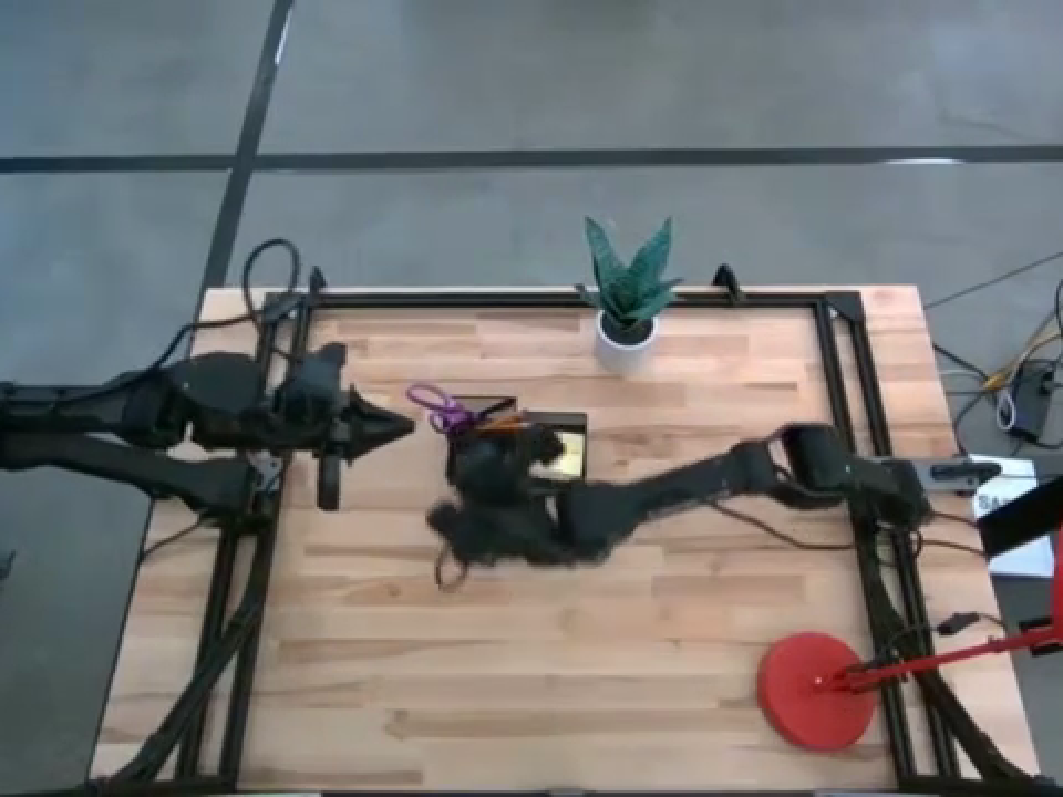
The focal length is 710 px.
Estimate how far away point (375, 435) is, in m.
0.741
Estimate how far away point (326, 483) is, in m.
0.661
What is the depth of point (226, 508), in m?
0.900
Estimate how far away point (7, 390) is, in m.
0.709
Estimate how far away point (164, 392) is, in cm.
67.8
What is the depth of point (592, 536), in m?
0.721
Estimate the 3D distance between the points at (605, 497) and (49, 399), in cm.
56.4
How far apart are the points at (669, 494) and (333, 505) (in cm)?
33.3
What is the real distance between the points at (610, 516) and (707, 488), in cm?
10.3
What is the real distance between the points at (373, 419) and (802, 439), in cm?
44.9
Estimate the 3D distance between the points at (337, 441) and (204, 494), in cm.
29.6
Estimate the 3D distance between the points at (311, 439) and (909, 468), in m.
0.737
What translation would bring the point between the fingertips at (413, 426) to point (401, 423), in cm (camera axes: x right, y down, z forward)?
-1.0, -0.3, -1.1
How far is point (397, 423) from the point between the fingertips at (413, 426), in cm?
1.9
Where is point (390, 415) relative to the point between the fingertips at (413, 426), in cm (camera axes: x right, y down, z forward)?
-2.2, -1.2, -0.9
